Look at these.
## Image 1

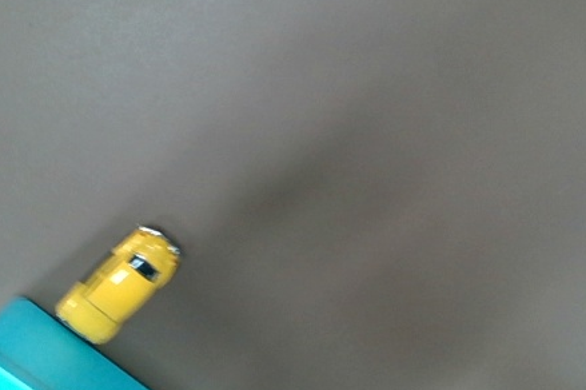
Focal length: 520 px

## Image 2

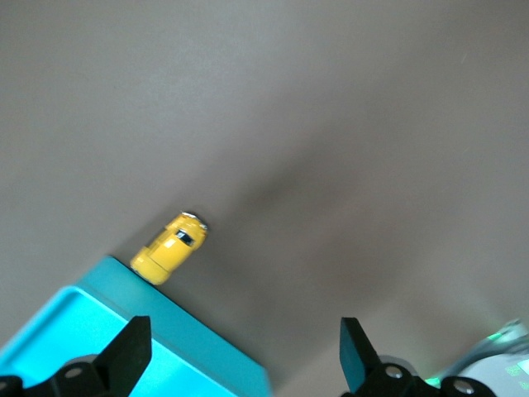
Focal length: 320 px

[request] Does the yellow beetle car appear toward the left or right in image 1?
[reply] left
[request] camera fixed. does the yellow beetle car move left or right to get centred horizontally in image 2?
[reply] right
